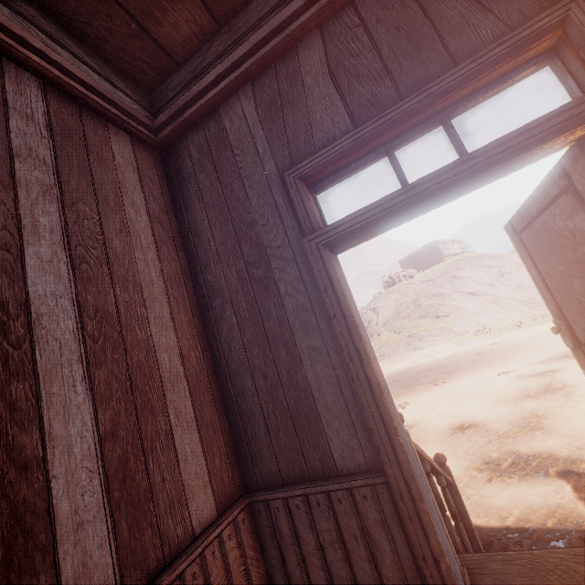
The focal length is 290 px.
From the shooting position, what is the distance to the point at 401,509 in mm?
1541

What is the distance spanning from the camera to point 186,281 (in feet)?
7.69

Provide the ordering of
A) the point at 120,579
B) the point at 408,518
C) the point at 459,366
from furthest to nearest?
the point at 459,366
the point at 408,518
the point at 120,579

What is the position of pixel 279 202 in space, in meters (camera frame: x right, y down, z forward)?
(-0.10, -0.65, 2.11)

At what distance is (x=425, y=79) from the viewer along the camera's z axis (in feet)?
5.77

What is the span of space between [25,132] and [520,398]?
967 cm

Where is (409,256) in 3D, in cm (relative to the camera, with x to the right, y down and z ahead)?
(2163, -665, 5388)

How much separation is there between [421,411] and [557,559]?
772 cm

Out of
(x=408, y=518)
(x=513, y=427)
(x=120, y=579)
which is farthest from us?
(x=513, y=427)

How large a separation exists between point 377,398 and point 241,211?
161 centimetres

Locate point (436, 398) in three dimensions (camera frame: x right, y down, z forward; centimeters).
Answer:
(479, 352, 974)

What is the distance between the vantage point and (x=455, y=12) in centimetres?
172

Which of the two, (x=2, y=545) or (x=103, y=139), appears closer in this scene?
(x=2, y=545)

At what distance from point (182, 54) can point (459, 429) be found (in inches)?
319

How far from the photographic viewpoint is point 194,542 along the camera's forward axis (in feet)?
5.14

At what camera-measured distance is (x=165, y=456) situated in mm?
1629

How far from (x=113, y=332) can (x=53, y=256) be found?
0.49 metres

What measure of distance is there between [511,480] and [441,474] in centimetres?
267

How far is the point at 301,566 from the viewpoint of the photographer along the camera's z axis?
1.79m

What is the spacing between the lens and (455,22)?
171 centimetres

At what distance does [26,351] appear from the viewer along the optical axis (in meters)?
1.27

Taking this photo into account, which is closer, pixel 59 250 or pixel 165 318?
pixel 59 250

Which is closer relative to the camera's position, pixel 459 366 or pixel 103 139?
pixel 103 139
